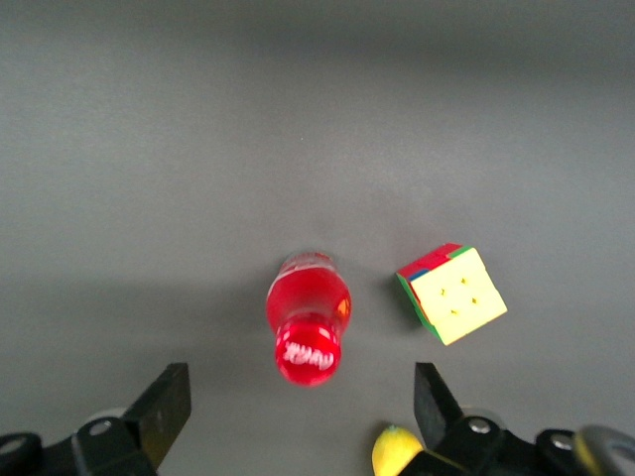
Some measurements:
(1) Where in the image do you see a cube, and how far from the camera (in inches)?
Solution: (450, 295), 11.3 inches
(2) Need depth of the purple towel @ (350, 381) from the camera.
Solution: This image doesn't seem to have a purple towel in it.
(3) Range to the spot at (190, 83)?
Solution: about 12.6 inches
(4) What's the camera's distance to the spot at (124, 258)?
Solution: about 12.9 inches
(5) Do you have the bottle in sight? Return a boolean.
Solution: true
